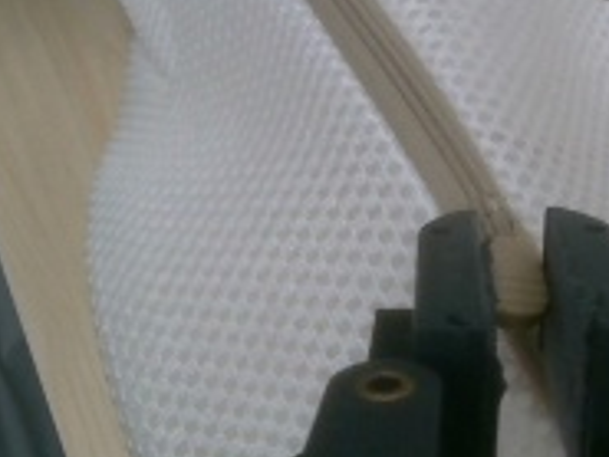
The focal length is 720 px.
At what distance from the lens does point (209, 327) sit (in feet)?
0.475

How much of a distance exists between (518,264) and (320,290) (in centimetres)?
4.0

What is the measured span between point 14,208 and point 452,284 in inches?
8.86

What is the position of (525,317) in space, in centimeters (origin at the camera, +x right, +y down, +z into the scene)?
(3.0, 1.2, 9.5)

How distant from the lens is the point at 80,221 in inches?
10.22

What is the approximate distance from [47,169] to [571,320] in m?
0.235

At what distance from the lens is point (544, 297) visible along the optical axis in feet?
0.309

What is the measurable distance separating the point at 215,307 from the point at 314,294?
0.024 meters

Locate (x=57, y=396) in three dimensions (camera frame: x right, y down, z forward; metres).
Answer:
(-0.071, 0.049, 0.228)

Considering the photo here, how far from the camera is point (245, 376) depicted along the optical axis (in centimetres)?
13.4

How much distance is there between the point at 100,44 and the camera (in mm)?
305

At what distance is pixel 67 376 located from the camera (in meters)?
0.230

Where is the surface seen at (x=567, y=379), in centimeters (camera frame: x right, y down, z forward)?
(3.1, 1.8, 8.0)

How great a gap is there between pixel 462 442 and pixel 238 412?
6.4cm

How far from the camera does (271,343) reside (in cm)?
13.3

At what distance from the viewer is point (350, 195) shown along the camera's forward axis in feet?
0.439

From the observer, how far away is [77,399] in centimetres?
22.4

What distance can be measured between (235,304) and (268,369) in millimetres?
17
